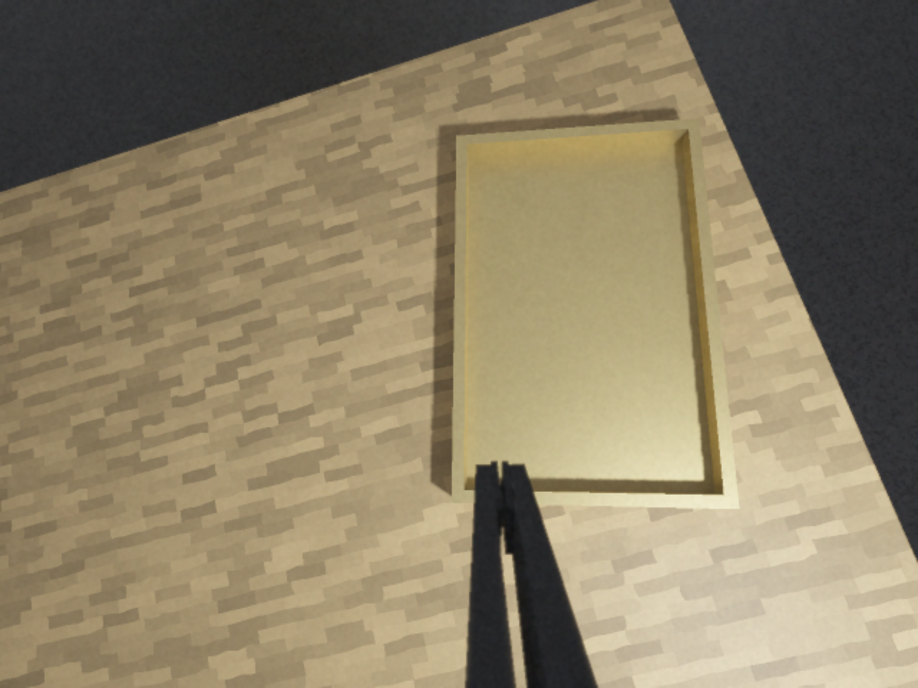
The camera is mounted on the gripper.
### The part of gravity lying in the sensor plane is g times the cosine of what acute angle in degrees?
75

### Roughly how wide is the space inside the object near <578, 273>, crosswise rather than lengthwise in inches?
7

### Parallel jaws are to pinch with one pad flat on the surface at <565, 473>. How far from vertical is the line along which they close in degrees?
0

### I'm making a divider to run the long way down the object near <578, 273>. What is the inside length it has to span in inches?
11

